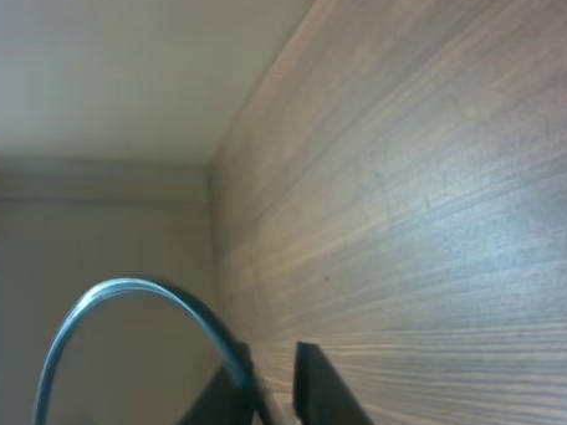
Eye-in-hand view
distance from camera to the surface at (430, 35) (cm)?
43.5 centimeters
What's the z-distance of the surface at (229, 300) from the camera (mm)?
986 millimeters
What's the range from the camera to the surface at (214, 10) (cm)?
63.9 centimeters
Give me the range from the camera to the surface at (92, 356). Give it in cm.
88.5 centimeters
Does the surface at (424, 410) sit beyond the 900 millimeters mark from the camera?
no
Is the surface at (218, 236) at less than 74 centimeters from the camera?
no
